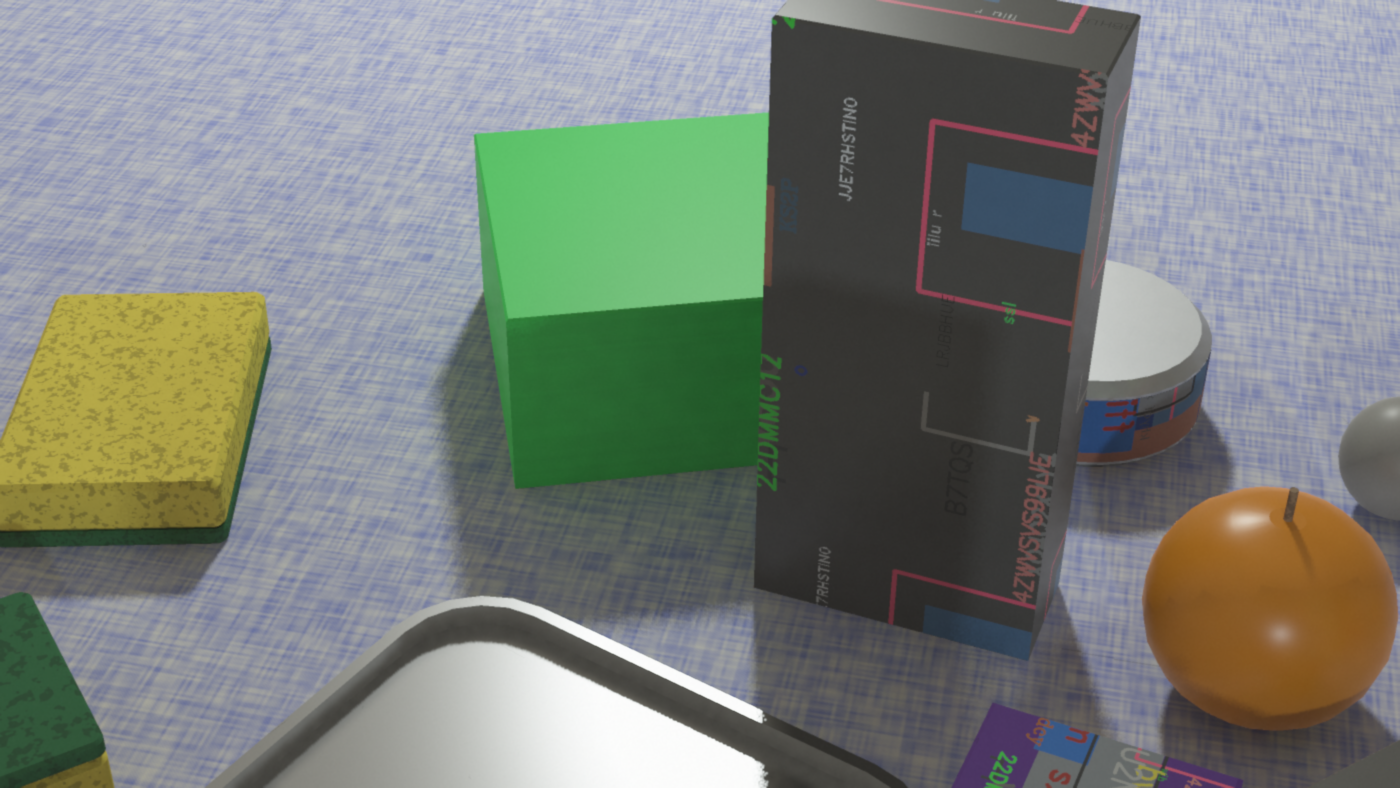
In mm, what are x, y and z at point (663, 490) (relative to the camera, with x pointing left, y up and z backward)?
(12, -32, -670)

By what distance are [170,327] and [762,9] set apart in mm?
378

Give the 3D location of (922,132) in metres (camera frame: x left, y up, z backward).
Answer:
(-0.057, 0.067, -0.521)

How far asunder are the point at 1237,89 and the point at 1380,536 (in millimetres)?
313

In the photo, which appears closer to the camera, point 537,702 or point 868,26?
point 868,26

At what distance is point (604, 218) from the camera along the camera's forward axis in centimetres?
68.1

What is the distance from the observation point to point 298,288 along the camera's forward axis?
2.520ft

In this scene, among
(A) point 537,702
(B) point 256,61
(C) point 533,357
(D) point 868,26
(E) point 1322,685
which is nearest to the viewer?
(D) point 868,26

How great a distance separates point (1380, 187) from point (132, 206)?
505mm

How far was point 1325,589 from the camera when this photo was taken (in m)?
0.545

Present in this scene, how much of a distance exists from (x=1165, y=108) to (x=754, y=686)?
0.409 m

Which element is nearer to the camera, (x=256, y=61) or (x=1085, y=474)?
(x=1085, y=474)

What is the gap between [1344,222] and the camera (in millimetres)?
815

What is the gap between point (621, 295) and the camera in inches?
25.31

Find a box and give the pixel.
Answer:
(933, 302)

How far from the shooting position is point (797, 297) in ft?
1.850

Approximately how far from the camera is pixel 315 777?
560mm

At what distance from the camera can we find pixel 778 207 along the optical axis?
550mm
